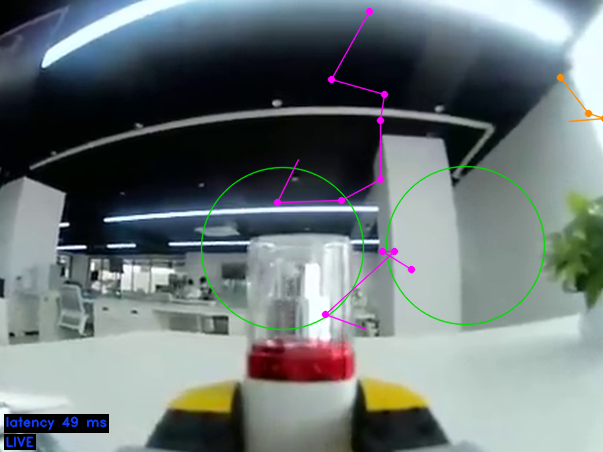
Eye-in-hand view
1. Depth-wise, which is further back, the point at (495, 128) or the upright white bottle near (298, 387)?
The point at (495, 128).
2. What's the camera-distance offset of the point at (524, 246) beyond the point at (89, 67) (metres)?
0.43 m.
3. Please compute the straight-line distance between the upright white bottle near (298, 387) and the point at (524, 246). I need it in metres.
3.04 m.
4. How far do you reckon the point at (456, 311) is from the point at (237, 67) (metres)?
3.14 m.
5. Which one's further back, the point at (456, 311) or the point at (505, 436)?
The point at (456, 311).
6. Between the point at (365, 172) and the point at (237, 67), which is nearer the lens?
The point at (237, 67).
